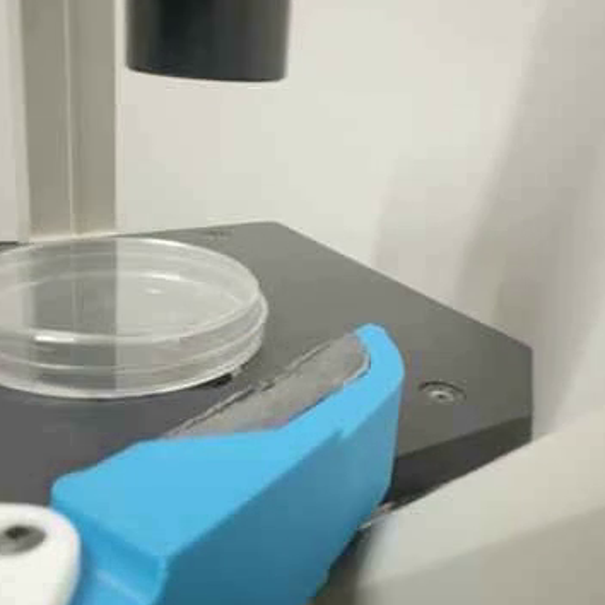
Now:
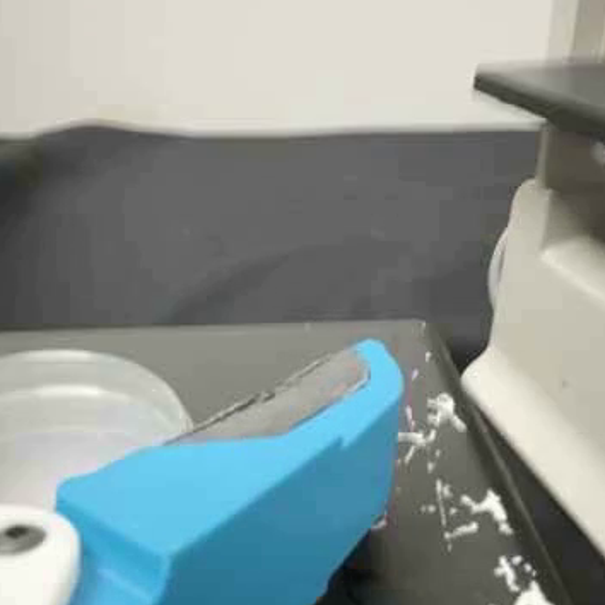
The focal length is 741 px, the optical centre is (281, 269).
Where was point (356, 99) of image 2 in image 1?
out of view
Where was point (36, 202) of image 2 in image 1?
out of view
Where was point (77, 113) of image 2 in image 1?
out of view
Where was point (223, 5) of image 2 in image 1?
out of view
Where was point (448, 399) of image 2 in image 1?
moved
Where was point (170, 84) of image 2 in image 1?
out of view
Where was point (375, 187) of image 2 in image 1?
out of view
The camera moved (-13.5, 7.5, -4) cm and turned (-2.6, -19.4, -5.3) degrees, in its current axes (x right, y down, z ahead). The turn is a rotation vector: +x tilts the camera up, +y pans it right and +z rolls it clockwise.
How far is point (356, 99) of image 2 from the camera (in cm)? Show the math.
In image 1: out of view, so can't triangulate
Depth by eye ≈ 90.7 cm
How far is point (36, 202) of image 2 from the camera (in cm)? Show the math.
In image 1: out of view, so can't triangulate
Depth by eye ≈ 72.9 cm
